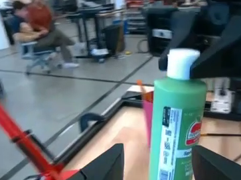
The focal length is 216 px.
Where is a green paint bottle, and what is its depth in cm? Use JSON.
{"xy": [177, 136], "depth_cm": 19.7}
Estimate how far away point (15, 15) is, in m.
3.291
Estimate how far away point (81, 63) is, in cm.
411.6
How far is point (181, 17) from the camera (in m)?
0.227
